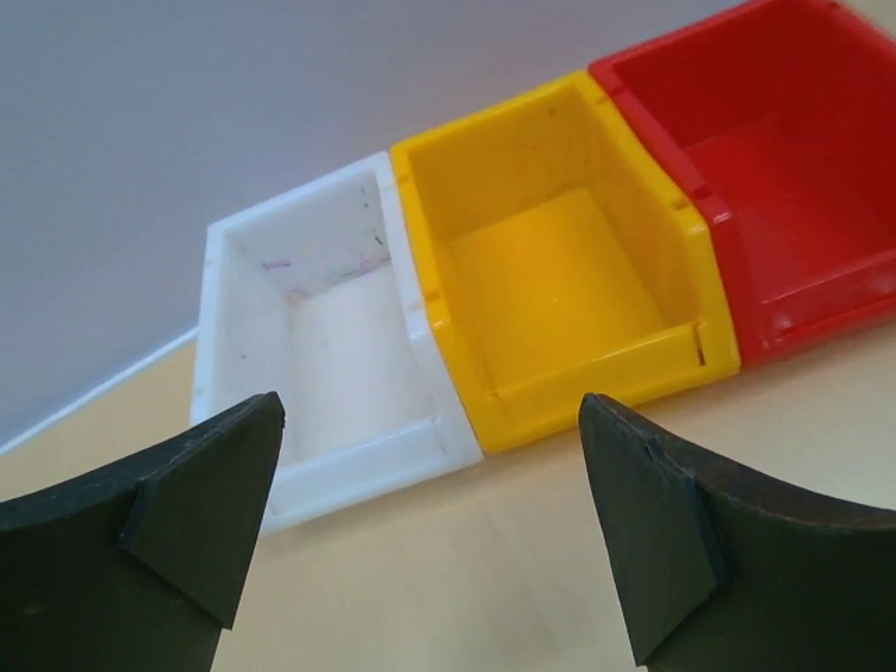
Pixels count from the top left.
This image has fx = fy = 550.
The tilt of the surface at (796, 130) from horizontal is 78°.
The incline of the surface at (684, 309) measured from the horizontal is 87°.
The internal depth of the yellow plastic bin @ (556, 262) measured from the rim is 7.6 cm.
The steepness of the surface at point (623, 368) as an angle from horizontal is 52°.
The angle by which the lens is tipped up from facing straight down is 38°.
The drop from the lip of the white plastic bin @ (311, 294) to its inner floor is 7.5 cm.
